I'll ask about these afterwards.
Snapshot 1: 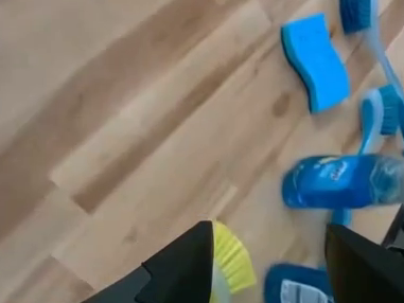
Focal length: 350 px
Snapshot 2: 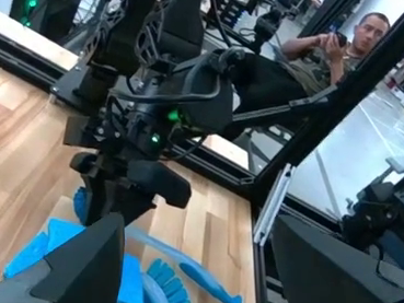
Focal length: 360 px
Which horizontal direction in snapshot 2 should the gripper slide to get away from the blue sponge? right
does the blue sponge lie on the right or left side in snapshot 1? right
